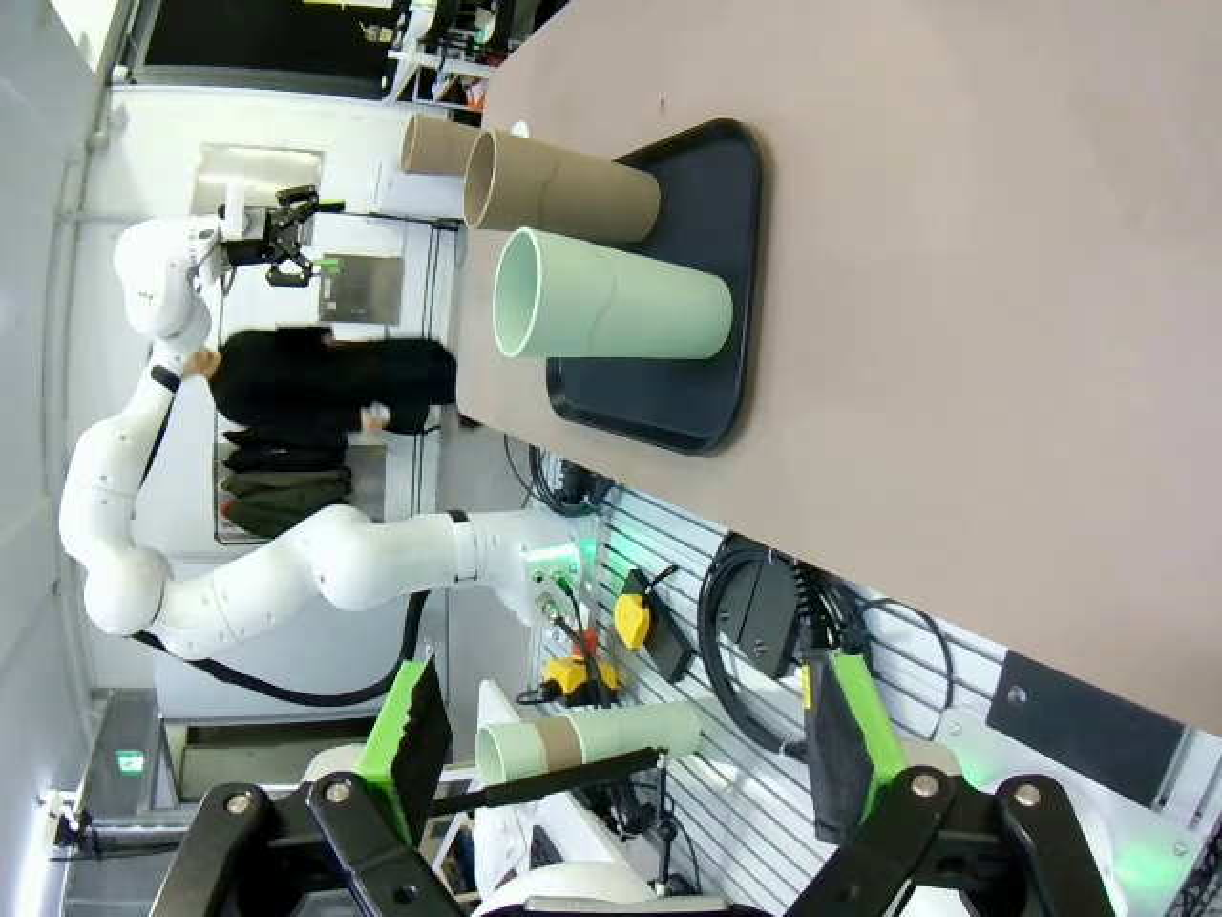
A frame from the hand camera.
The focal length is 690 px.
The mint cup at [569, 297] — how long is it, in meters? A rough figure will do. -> 0.17
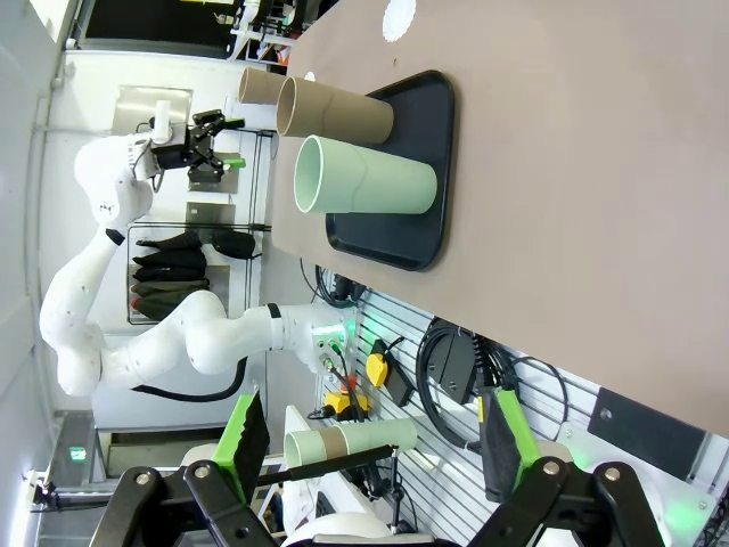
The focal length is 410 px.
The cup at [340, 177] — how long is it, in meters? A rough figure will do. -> 0.17
